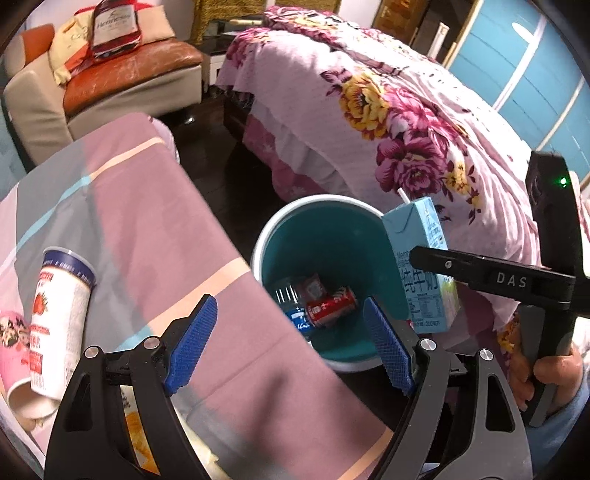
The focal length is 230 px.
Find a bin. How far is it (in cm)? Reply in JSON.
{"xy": [335, 237], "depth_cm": 38.1}
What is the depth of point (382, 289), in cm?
35.6
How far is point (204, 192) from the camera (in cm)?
84.6
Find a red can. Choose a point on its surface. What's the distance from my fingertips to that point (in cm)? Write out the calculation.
Where the fingertips would meet: pixel (288, 299), depth ≈ 13.1 cm
Red can: pixel (324, 312), depth ≈ 39.4 cm
Forward = object depth − fingertip depth = 39.4 − 13.1 = 26.3 cm
Right of the fingertips ≈ 6.5 cm
Down from the fingertips ≈ 9.6 cm
Distance = √(forward² + right² + down²) = √(26.3² + 6.5² + 9.6²) = 28.7 cm
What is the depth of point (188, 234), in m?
0.190
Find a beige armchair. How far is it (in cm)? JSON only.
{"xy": [156, 80], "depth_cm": 63.7}
